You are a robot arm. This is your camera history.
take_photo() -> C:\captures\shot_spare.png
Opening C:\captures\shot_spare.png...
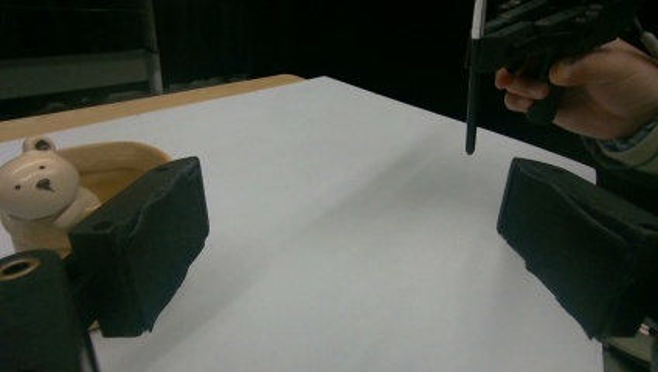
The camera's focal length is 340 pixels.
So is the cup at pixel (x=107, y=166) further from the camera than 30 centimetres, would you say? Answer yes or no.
No

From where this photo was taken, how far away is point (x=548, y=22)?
22.0 centimetres

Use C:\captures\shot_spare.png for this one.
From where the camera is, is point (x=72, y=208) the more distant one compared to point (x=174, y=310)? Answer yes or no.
No

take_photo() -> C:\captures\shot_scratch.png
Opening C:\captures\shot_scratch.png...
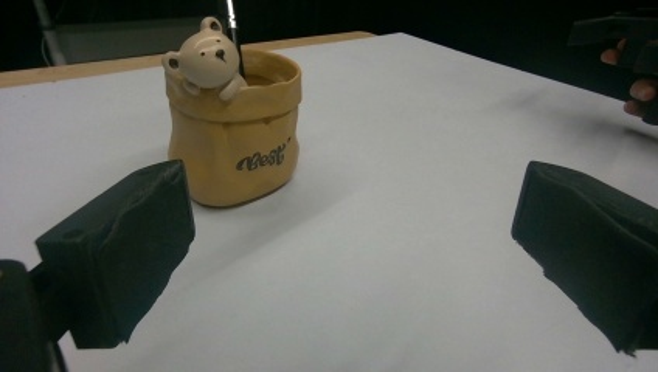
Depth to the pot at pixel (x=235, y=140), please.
18.5 centimetres

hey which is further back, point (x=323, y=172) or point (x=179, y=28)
Point (x=179, y=28)

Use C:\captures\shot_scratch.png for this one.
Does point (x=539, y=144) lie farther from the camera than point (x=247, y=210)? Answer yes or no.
Yes

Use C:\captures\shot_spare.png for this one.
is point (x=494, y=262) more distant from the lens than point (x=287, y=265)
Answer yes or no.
Yes

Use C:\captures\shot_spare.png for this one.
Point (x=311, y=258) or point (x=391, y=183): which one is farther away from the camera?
Point (x=391, y=183)

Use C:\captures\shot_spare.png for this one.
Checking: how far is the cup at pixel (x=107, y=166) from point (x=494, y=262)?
29.1 centimetres

